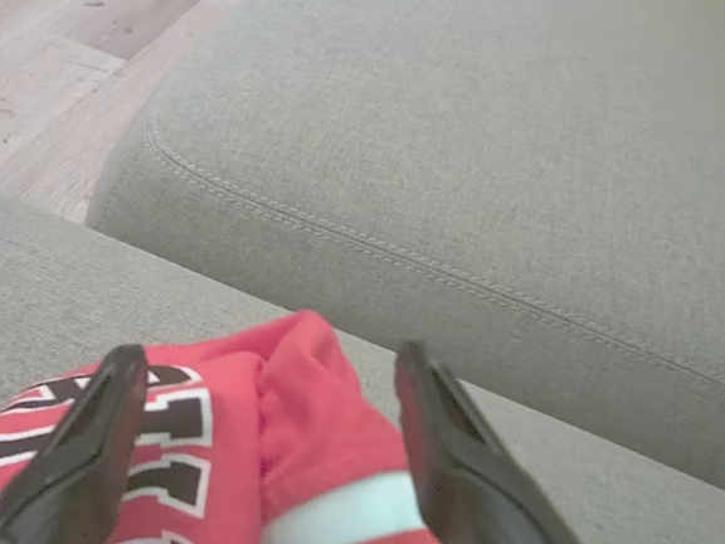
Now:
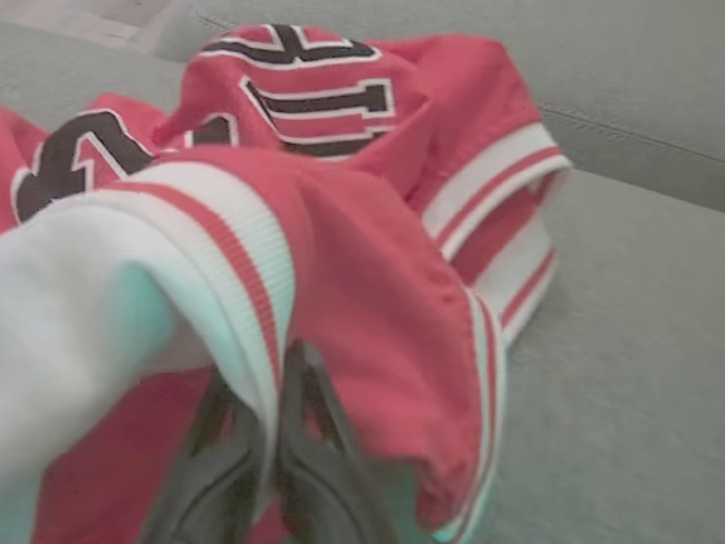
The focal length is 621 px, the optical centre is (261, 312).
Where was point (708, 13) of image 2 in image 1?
out of view
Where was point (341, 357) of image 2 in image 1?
out of view
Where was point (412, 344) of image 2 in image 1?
out of view
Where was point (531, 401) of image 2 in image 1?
out of view
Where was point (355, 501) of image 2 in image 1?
on the gripper
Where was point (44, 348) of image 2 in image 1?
out of view
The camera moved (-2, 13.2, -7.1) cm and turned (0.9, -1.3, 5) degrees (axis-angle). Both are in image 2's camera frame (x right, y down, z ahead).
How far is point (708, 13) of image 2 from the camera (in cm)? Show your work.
Match in image 1: out of view, so can't triangulate
Estimated depth ≈ 51.7 cm
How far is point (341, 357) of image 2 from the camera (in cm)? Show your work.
Match in image 1: out of view, so can't triangulate
Estimated depth ≈ 12.5 cm
